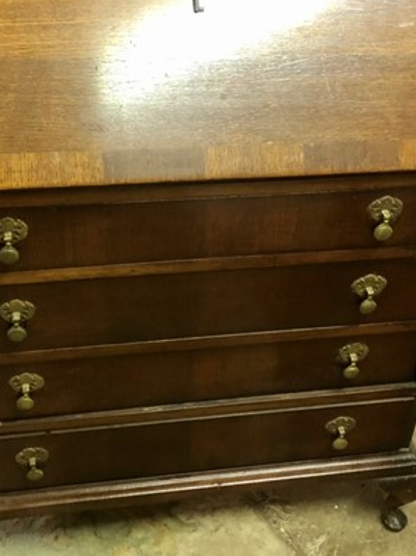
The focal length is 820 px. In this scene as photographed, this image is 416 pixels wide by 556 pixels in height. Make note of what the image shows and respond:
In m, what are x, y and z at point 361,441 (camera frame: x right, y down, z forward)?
(0.27, 0.29, 1.50)

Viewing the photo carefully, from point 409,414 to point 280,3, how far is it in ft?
2.48

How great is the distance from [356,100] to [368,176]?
106 millimetres

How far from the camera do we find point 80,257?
113 cm

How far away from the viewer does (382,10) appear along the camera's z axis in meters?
1.14

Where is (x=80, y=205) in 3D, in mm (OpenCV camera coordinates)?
(-166, -94, 1067)

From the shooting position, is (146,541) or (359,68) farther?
(146,541)

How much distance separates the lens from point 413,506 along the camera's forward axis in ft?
5.52

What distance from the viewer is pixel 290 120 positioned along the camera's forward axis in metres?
1.09

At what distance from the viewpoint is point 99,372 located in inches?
50.7

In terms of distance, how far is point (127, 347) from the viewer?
125 centimetres

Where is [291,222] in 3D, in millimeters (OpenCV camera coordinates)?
(117, -78, 1151)

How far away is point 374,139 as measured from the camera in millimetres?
1111

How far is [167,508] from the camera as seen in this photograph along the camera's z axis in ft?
5.37

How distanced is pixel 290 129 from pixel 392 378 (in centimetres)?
53

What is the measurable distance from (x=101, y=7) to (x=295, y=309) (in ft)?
1.75

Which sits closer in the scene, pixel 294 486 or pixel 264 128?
pixel 264 128

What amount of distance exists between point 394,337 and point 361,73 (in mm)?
454

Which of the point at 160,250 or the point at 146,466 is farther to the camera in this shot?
the point at 146,466

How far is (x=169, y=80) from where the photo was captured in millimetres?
1074

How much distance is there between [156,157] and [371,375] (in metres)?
0.58
